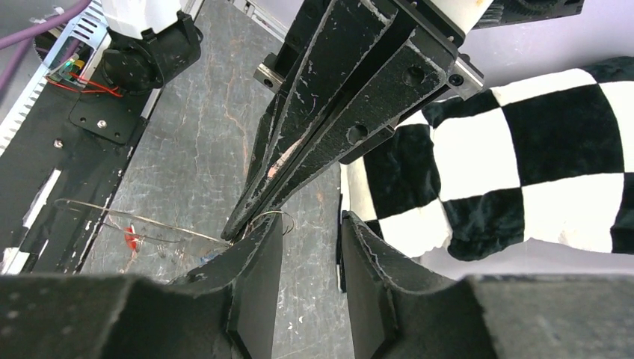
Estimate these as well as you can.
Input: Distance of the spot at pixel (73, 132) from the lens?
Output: 0.397 m
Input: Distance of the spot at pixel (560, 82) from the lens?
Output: 0.570 m
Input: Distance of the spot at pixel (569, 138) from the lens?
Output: 0.532 m
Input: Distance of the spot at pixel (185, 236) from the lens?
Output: 0.470 m
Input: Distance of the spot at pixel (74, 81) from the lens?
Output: 0.409 m
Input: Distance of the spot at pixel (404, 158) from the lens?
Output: 0.596 m
